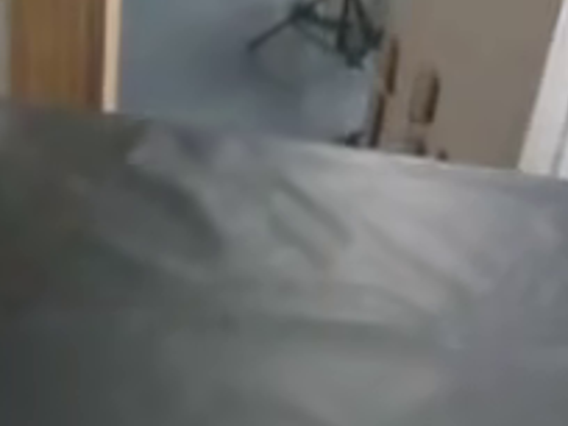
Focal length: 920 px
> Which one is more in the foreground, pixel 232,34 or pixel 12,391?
Pixel 12,391.
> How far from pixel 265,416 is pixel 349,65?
3.184 m.
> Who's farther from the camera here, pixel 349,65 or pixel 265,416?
Pixel 349,65.
